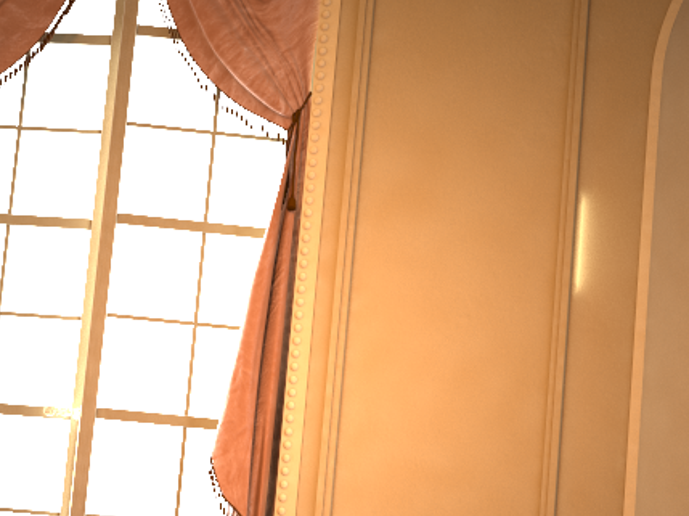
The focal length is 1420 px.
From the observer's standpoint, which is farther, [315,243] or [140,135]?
[140,135]

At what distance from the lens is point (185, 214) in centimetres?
454

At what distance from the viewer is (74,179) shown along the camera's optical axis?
183 inches

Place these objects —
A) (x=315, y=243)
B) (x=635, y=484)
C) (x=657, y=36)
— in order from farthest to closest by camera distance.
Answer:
(x=315, y=243), (x=657, y=36), (x=635, y=484)

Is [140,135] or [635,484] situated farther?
[140,135]

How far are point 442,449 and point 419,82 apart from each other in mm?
1094

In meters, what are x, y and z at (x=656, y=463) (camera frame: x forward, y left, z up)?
(3.80, -0.83, -0.55)

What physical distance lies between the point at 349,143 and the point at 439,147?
272 millimetres

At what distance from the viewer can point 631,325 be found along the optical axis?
3.84m

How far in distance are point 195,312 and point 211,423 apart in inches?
14.0

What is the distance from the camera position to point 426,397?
160 inches

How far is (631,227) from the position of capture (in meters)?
3.91

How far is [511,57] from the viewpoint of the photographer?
421 centimetres

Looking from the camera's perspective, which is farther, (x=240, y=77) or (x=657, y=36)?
(x=240, y=77)

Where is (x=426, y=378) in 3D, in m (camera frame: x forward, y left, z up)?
(4.07, -0.23, -0.34)

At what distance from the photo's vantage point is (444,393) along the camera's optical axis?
4038 mm

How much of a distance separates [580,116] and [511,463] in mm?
978

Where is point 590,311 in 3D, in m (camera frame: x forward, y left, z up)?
(3.91, -0.66, -0.15)

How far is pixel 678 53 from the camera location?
13.2 ft

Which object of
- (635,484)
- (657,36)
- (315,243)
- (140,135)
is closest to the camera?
(635,484)

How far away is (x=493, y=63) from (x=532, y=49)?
0.12 meters

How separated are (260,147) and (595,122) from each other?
1.12 m

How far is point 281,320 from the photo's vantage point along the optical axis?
13.8ft
